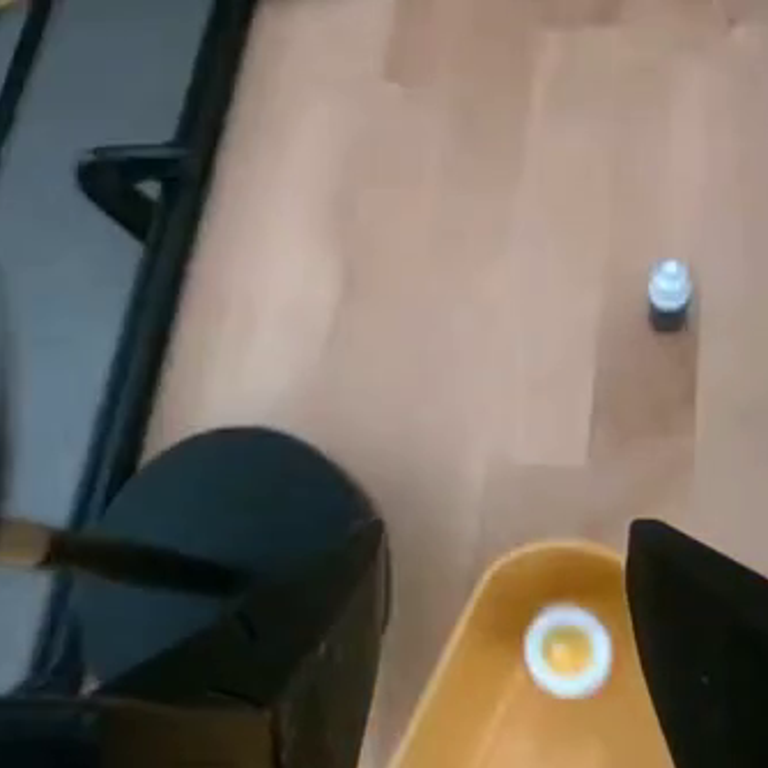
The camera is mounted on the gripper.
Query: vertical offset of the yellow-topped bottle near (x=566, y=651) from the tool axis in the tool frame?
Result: Down by 3.5 in
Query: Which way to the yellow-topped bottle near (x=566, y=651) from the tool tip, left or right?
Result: Right
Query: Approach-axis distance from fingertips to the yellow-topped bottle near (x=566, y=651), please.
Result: 3.7 in
